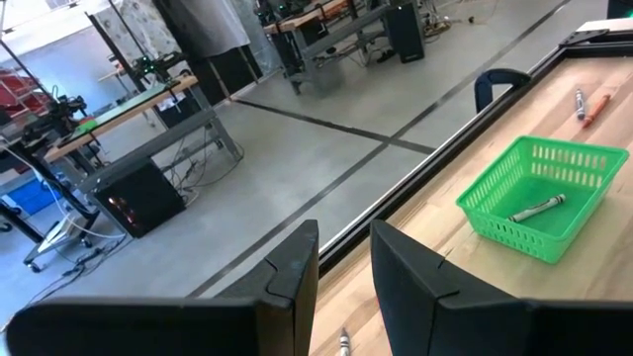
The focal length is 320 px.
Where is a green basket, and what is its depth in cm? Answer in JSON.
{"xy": [544, 168], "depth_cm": 41.1}
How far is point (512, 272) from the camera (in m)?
0.34
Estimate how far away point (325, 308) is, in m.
0.39
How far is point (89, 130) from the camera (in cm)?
235.7
